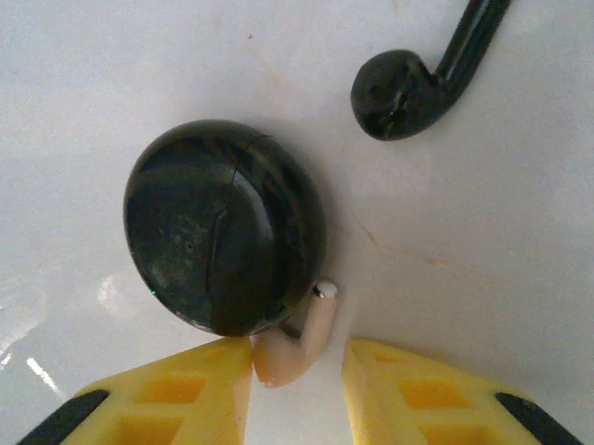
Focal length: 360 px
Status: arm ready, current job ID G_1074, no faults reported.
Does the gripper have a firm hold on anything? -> No, its jaws look open
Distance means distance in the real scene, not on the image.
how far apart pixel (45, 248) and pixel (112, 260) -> About 1.4 inches.
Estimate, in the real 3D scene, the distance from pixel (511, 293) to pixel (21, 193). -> About 6.1 inches.
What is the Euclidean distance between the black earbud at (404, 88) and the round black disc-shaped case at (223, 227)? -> About 1.6 inches.
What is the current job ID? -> The current job ID is G_1074.
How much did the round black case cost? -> Can't tell from the photo
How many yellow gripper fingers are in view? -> There are two yellow gripper fingers in view.
